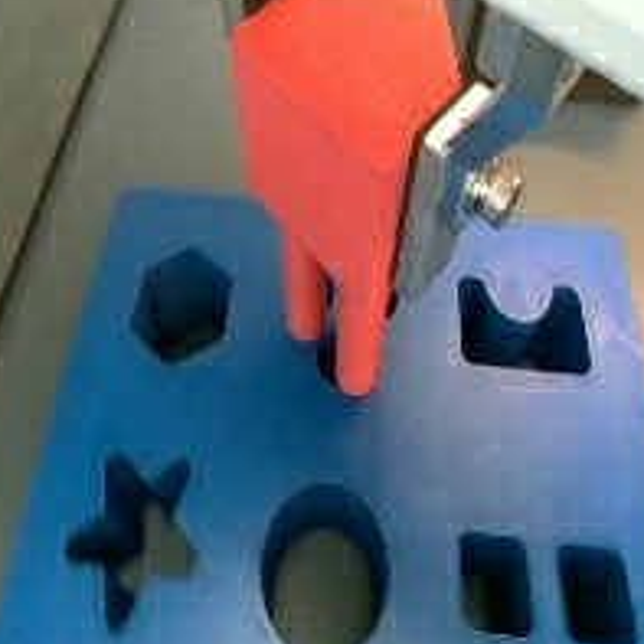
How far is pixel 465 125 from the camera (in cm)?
10.7

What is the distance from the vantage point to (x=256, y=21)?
0.131 metres

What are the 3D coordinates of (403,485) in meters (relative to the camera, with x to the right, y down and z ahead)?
(0.029, 0.043, 0.184)

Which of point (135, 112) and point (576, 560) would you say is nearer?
point (576, 560)

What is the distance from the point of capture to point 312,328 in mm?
198

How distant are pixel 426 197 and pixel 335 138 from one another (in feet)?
0.076

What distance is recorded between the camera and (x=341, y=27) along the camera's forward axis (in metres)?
0.130

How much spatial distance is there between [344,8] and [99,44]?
0.283m

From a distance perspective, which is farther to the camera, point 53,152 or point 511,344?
point 53,152

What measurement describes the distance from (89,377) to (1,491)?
0.077 meters

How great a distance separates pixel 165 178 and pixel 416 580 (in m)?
0.225

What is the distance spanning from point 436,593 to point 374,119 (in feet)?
0.385

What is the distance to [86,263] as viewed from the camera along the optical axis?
281mm

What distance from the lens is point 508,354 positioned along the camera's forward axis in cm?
22.7

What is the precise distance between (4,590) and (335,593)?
121 mm

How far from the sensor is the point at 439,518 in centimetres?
18.0

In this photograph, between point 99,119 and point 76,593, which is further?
point 99,119

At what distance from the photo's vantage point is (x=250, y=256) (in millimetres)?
222

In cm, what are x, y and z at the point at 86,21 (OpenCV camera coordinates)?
(-16.2, -15.6, 34.0)

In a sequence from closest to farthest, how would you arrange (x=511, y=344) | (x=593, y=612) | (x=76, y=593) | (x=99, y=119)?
(x=76, y=593) < (x=593, y=612) < (x=511, y=344) < (x=99, y=119)

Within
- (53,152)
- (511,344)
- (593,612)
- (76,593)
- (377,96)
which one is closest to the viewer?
(377,96)

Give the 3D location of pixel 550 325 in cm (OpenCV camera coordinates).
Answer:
(10.1, 0.1, 22.9)

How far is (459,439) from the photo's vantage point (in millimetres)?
191
